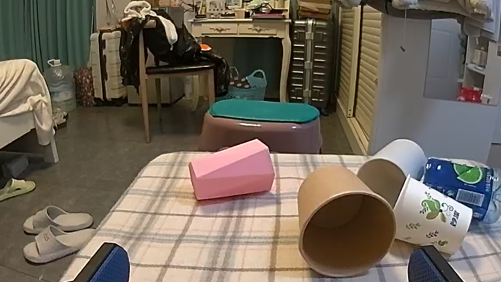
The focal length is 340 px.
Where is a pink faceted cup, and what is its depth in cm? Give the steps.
Pixel: (232, 170)
Opposite edges: (192, 184), (272, 162)
Span in pixels = sqrt((272 - 192)^2 + (184 - 162)^2) = 83 px
True span ≈ 10.2 cm
Distance from the camera = focal length * true span / span in pixels = 340 * 10.2 / 83 = 41.8 cm
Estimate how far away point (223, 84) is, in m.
1.92
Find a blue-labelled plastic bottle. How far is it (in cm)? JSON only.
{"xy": [466, 187], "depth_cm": 35.1}
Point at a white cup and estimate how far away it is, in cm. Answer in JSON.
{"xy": [394, 166], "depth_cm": 37.8}
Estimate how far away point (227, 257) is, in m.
0.33
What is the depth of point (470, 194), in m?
0.35
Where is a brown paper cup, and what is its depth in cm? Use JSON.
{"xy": [344, 221], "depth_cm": 36.1}
